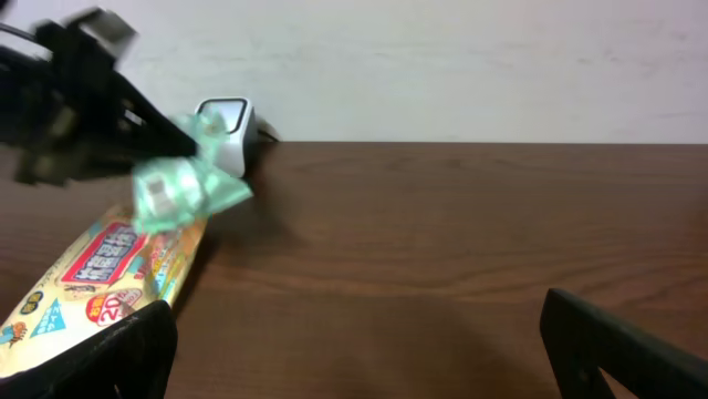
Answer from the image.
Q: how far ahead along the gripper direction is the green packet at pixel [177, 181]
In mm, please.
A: Around 185 millimetres forward.
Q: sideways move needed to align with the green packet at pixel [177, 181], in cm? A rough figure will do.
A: About 14 centimetres left, I think.
